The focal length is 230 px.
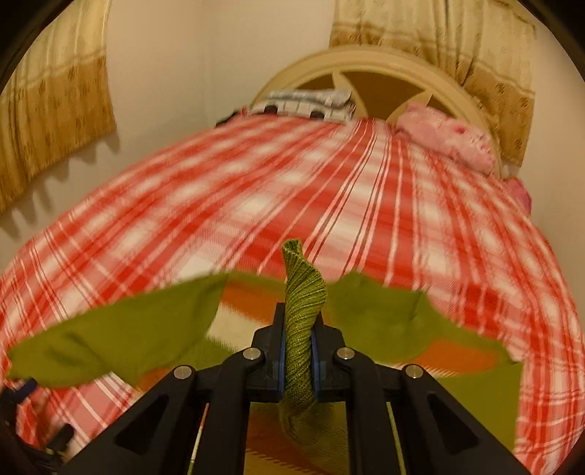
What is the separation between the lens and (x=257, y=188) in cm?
44.4

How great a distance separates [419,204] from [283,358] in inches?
19.10

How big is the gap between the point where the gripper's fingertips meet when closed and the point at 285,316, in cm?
2.6

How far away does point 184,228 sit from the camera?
1.113 feet

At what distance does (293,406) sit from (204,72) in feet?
7.300

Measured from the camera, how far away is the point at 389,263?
1.002 feet

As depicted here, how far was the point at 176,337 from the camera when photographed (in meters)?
0.201

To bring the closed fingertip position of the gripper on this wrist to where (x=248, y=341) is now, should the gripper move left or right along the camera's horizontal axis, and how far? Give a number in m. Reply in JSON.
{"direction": "left", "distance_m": 0.048}

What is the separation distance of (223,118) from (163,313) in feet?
6.365

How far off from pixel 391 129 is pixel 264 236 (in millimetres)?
1166

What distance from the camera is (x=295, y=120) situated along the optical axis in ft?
3.312

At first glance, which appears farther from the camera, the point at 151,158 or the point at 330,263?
the point at 151,158

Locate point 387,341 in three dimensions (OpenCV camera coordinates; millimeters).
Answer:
(100, 97, 215)

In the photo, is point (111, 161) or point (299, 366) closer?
point (299, 366)

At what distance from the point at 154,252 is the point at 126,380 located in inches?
7.97

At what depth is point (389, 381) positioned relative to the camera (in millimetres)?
65

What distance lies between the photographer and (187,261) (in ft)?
0.950

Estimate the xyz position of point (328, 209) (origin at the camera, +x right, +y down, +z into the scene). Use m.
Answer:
(0.062, -0.077, 0.401)

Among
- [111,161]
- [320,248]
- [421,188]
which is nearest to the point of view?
[320,248]

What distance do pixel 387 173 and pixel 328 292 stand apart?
453 millimetres

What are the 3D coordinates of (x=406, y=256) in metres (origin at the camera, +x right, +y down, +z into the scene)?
(0.172, 0.008, 0.319)

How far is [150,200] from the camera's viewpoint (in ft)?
1.358

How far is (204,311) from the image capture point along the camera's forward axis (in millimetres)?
226

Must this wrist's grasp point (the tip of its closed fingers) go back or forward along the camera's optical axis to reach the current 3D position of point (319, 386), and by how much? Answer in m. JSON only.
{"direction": "back", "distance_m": 0.063}

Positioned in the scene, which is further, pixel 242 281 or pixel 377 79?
pixel 377 79

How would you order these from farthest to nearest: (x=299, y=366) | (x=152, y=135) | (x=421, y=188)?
1. (x=152, y=135)
2. (x=421, y=188)
3. (x=299, y=366)

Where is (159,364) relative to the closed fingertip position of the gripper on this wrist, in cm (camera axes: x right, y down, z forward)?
(-13.6, 7.6, 4.5)
